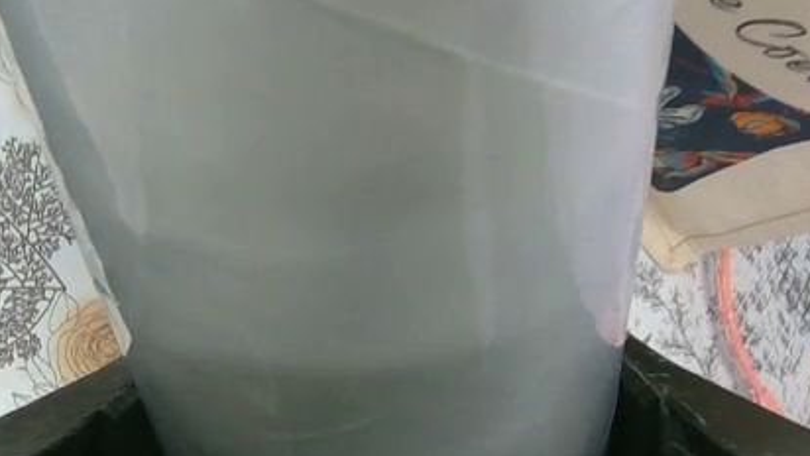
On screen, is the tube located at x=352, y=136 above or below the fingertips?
above
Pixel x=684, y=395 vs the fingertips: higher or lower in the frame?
lower
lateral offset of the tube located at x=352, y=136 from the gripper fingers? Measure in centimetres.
0.2 centimetres to the left
